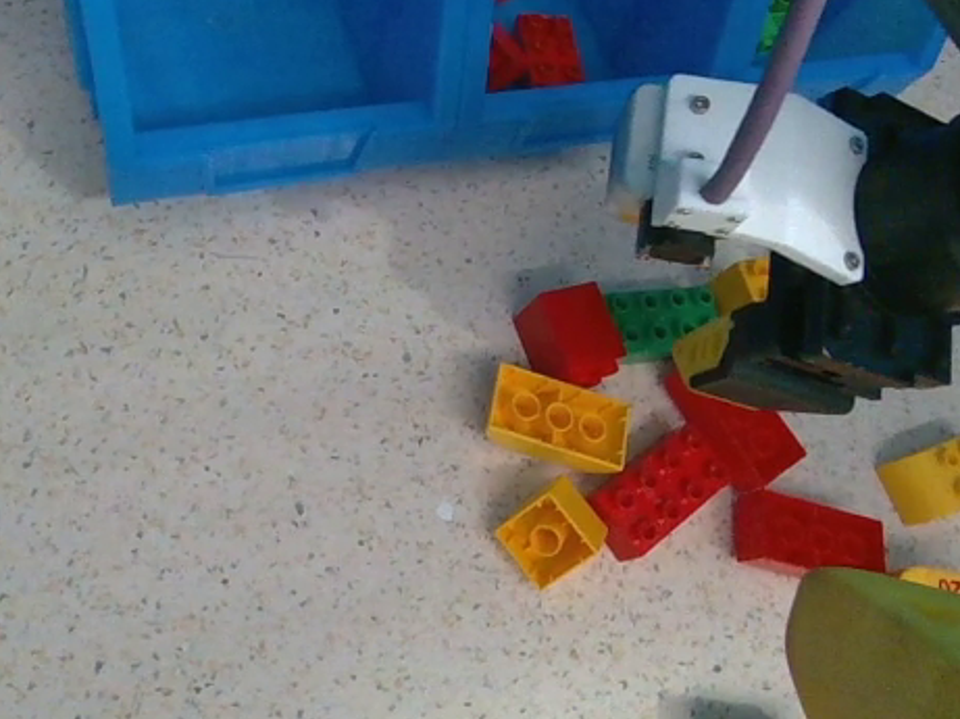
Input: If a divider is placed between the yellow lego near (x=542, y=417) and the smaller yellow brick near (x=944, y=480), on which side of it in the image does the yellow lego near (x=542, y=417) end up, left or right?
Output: left
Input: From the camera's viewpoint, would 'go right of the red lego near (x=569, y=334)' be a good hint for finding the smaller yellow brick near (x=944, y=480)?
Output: yes
